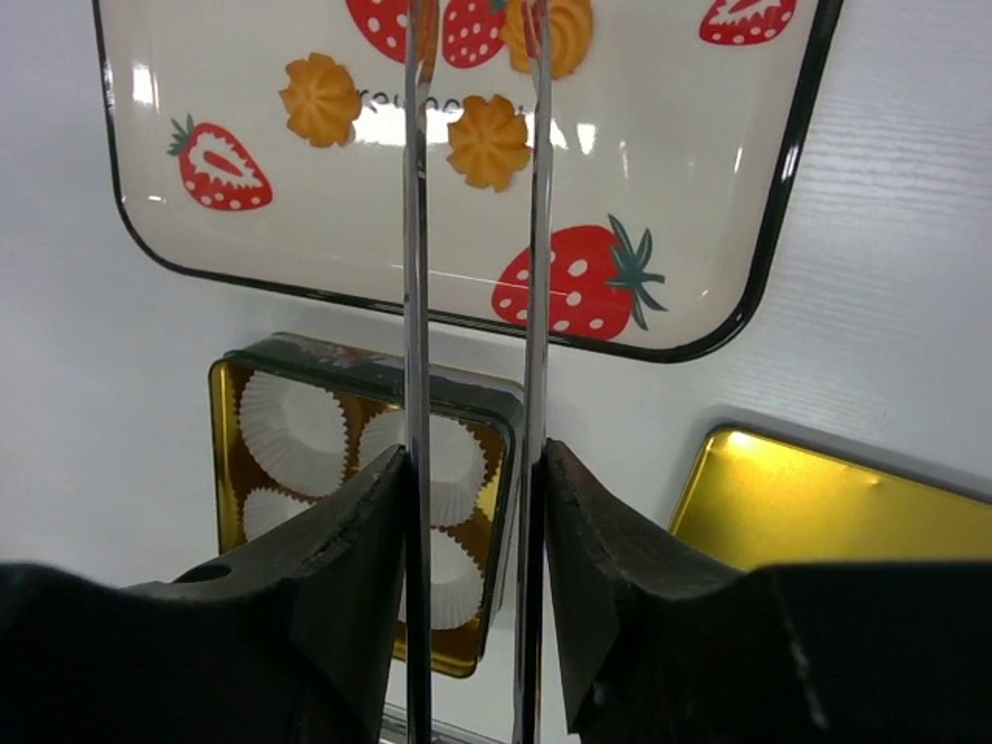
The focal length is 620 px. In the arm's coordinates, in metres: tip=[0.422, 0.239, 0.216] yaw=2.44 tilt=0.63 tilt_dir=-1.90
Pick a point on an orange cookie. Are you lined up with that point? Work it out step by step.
Orange cookie: pixel (487, 140)
Spot straight below the gripper: (578, 318)
Error right in the picture: about -0.046 m
Error up in the picture: about 0.085 m
Picture right, in the arm's axes = (cos(yaw), sin(yaw)) = (cos(2.44), sin(2.44)) = (-0.764, 0.645)
Picture up, in the arm's axes = (-sin(yaw), cos(yaw)) = (-0.645, -0.764)
Move = error right * picture right + error up * picture up = -0.046 * (-0.764, 0.645) + 0.085 * (-0.645, -0.764) = (-0.020, -0.095) m
Goal = tip + move = (0.422, 0.239) + (-0.020, -0.095) = (0.402, 0.144) m
Length of the move = sqrt((-0.020)^2 + (-0.095)^2) = 0.097 m
Lined up (within 0.02 m)? 0.097 >= 0.02, so no
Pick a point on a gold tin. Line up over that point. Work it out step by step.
Gold tin: pixel (766, 502)
Spot straight below the gripper: (578, 318)
Error right in the picture: about 0.102 m
Error up in the picture: about -0.099 m
Picture right, in the arm's axes = (cos(yaw), sin(yaw)) = (cos(2.44), sin(2.44)) = (-0.764, 0.645)
Picture up, in the arm's axes = (-sin(yaw), cos(yaw)) = (-0.645, -0.764)
Move = error right * picture right + error up * picture up = 0.102 * (-0.764, 0.645) + (-0.099) * (-0.645, -0.764) = (-0.014, 0.141) m
Goal = tip + move = (0.422, 0.239) + (-0.014, 0.141) = (0.408, 0.380) m
Length of the move = sqrt((-0.014)^2 + 0.141^2) = 0.142 m
Lined up already (within 0.02 m)? 0.142 >= 0.02, so no
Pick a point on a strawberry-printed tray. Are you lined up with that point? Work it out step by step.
Strawberry-printed tray: pixel (256, 109)
Spot straight below the gripper: (578, 318)
Error right in the picture: about -0.173 m
Error up in the picture: about 0.106 m
Picture right, in the arm's axes = (cos(yaw), sin(yaw)) = (cos(2.44), sin(2.44)) = (-0.764, 0.645)
Picture up, in the arm's axes = (-sin(yaw), cos(yaw)) = (-0.645, -0.764)
Move = error right * picture right + error up * picture up = -0.173 * (-0.764, 0.645) + 0.106 * (-0.645, -0.764) = (0.064, -0.193) m
Goal = tip + move = (0.422, 0.239) + (0.064, -0.193) = (0.486, 0.046) m
Length of the move = sqrt(0.064^2 + (-0.193)^2) = 0.203 m
Lined up (within 0.02 m)? 0.203 >= 0.02, so no
